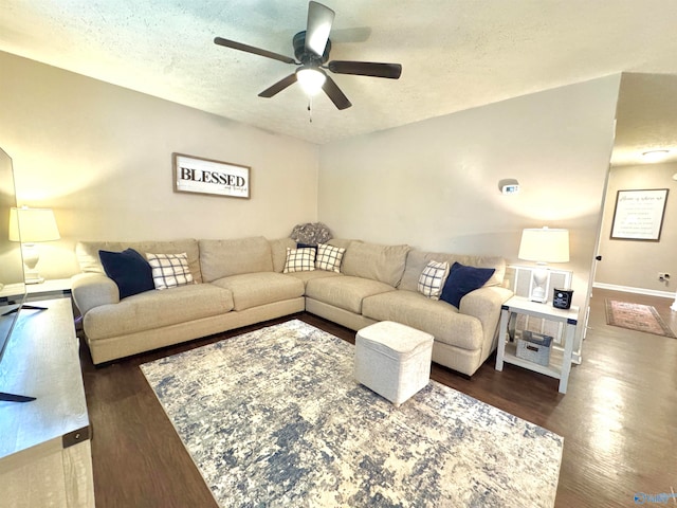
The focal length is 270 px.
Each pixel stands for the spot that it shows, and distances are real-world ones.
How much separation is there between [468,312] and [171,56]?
311 cm

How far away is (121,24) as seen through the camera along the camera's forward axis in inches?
70.1

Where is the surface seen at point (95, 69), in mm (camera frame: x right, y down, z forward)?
(-2139, -1626, 2387)

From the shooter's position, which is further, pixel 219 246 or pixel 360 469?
pixel 219 246

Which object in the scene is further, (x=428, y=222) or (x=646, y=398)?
(x=428, y=222)

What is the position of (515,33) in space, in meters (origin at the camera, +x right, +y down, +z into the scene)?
(1.12, -1.40, 1.72)

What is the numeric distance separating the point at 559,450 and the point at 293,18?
2.93m

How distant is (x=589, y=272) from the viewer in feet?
7.72

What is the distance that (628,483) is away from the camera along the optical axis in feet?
4.32

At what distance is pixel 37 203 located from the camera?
2416 mm

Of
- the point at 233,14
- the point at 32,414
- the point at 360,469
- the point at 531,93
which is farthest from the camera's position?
the point at 531,93

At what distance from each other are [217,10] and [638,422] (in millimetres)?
3668

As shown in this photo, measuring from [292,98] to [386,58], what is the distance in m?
1.11

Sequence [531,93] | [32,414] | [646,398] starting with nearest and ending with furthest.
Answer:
[32,414]
[646,398]
[531,93]

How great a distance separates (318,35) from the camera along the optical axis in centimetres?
152

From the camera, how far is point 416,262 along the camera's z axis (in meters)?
3.15

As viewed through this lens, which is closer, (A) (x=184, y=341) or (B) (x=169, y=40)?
(B) (x=169, y=40)

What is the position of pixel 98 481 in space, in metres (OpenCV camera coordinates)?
(-1.09, 1.04, 1.24)

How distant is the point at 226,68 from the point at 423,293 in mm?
2706

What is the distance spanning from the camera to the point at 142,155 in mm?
2902

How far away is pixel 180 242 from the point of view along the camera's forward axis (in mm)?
3074

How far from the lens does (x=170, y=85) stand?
2.60 m

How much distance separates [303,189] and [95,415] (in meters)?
3.57
